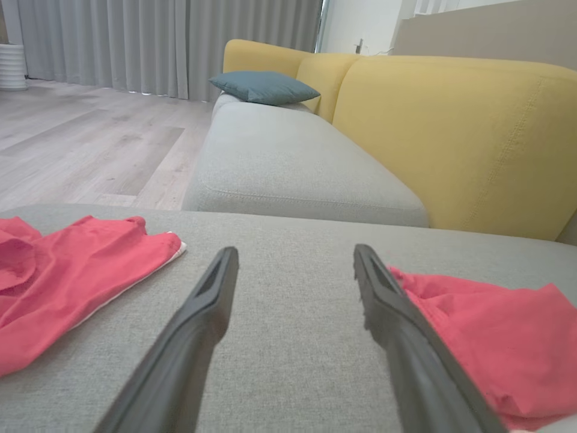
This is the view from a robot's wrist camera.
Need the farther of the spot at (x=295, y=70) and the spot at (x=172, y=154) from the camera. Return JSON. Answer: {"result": "spot at (x=295, y=70)"}
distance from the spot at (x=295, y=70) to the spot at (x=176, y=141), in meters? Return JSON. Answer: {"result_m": 1.29}
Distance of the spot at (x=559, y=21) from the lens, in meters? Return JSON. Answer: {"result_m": 0.77}
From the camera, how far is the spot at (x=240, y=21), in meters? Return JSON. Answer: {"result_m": 3.19}
